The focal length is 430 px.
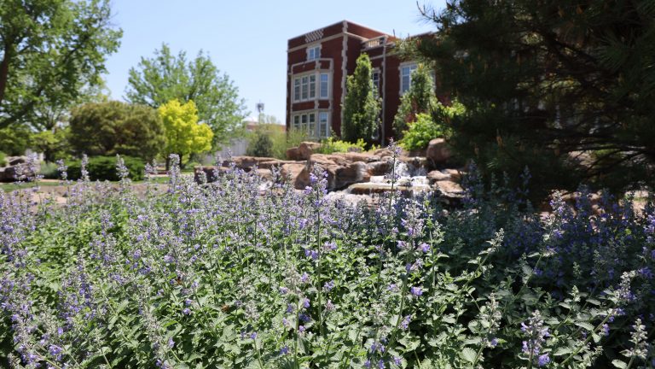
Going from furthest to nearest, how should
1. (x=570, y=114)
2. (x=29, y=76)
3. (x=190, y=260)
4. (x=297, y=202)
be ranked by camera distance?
(x=29, y=76) → (x=570, y=114) → (x=297, y=202) → (x=190, y=260)

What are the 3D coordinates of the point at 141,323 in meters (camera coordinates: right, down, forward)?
(-1.26, 0.94, 2.88)

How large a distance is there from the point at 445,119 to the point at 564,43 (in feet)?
5.84

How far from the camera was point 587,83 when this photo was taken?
18.2 feet

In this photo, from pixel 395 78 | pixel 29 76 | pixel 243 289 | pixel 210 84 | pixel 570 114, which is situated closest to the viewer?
pixel 243 289

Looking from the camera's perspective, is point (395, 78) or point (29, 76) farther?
point (395, 78)

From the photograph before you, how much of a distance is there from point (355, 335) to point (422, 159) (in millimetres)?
8739

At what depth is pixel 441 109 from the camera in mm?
5852

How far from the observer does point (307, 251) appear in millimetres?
2799

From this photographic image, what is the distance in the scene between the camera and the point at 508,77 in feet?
17.3

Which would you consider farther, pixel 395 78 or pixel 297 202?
pixel 395 78

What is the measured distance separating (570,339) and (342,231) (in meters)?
1.90

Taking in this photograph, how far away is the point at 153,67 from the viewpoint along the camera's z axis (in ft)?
129

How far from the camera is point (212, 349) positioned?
9.86ft

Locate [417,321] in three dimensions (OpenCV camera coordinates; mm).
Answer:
(679, 1033, 3227)

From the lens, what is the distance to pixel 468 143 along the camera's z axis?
5.61 m

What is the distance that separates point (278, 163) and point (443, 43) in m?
7.61

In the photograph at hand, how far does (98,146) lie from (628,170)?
26.2m

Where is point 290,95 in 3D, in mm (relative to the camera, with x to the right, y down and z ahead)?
(-3308, -7948, 38125)

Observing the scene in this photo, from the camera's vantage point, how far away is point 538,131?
566cm

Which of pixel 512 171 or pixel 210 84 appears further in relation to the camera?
pixel 210 84

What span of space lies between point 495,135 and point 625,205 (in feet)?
6.13

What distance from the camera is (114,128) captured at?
83.0ft
